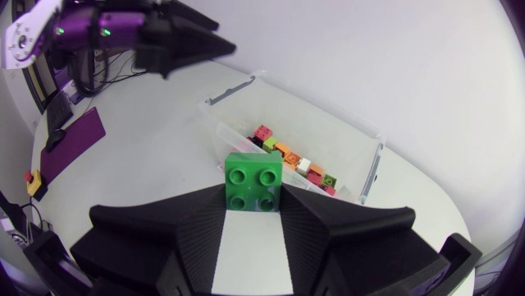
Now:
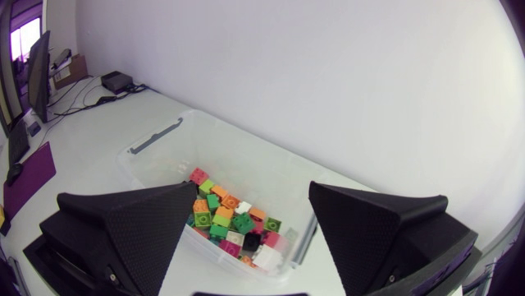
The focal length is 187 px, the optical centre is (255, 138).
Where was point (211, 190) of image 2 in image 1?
[274, 146]
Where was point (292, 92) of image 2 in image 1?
[347, 65]
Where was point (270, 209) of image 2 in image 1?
[327, 167]
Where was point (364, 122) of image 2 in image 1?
[409, 98]
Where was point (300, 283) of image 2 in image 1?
hidden
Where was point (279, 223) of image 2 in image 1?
[334, 180]
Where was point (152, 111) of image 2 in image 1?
[208, 77]
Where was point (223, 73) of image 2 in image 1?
[281, 43]
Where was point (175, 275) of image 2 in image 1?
[235, 226]
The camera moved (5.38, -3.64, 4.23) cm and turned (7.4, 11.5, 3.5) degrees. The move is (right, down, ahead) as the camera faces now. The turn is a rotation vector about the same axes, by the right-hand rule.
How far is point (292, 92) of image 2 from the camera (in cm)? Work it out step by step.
Same point in image 1: (347, 65)
Lens distortion: too large to triangulate
Estimated depth ≈ 48.4 cm
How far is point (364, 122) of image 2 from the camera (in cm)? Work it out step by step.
Same point in image 1: (409, 98)
Lens distortion: too large to triangulate
Estimated depth ≈ 42.1 cm
